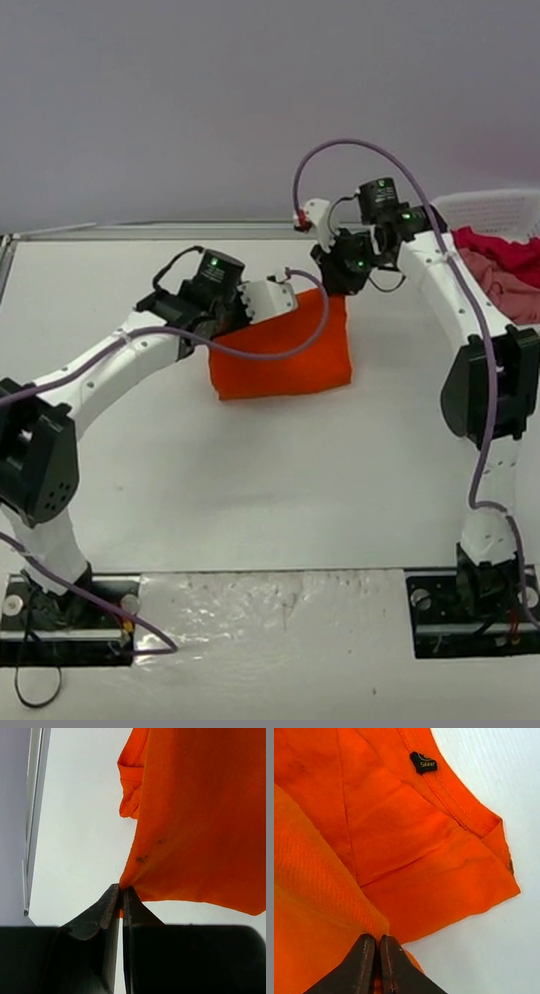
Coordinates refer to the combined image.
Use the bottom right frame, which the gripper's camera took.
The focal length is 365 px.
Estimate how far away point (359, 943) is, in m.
0.13
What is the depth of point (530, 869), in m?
0.29
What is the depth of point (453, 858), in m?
0.28
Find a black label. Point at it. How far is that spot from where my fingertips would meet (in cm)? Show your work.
Where the fingertips would meet: at (377, 942), depth ~ 14.9 cm
Black label: at (423, 762), depth ~ 27.2 cm
Ahead = object depth - fingertip depth = 27.2 - 14.9 = 12.3 cm
Right of the fingertips ~ 3.5 cm
Down from the fingertips ~ -11.7 cm
Total distance = sqrt(ahead**2 + right**2 + down**2) = sqrt(12.3**2 + 3.5**2 + (-11.7)**2) = 17.3 cm
